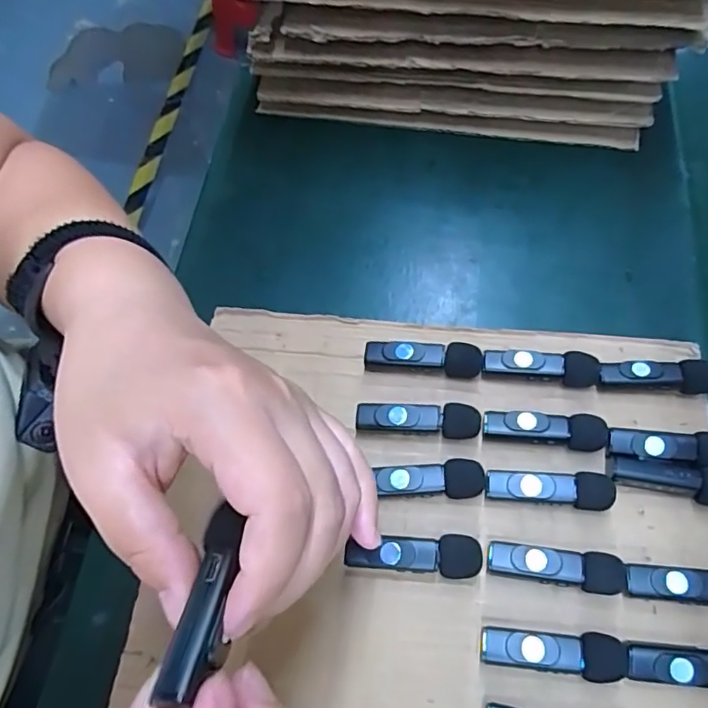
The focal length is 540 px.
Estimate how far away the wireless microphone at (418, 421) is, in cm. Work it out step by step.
Opposite edges: (355, 421), (481, 421)
True size parallel to the image plane ≈ 6.9 cm
Size in pixels = 481 − 355 = 126 px
Depth = focal length × true size ÷ size in pixels = 540 × 6.9 ÷ 126 = 29.6 cm
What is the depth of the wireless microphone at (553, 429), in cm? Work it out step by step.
Opposite edges: (482, 423), (608, 436)
True size parallel to the image plane ≈ 6.9 cm
Size in pixels = √((608 − 482)² + (436 − 423)²) = 127 px
Depth = focal length × true size ÷ size in pixels = 540 × 6.9 ÷ 127 = 29.3 cm
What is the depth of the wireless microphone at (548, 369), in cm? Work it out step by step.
Opposite edges: (483, 358), (599, 373)
True size parallel to the image plane ≈ 6.7 cm
Size in pixels = √((599 − 483)² + (373 − 358)²) = 117 px
Depth = focal length × true size ÷ size in pixels = 540 × 6.7 ÷ 117 = 30.9 cm
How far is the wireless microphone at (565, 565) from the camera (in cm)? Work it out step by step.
Opposite edges: (487, 557), (625, 577)
True size parallel to the image plane ≈ 6.8 cm
Size in pixels = √((625 − 487)² + (577 − 557)²) = 139 px
Depth = focal length × true size ÷ size in pixels = 540 × 6.8 ÷ 139 = 26.4 cm
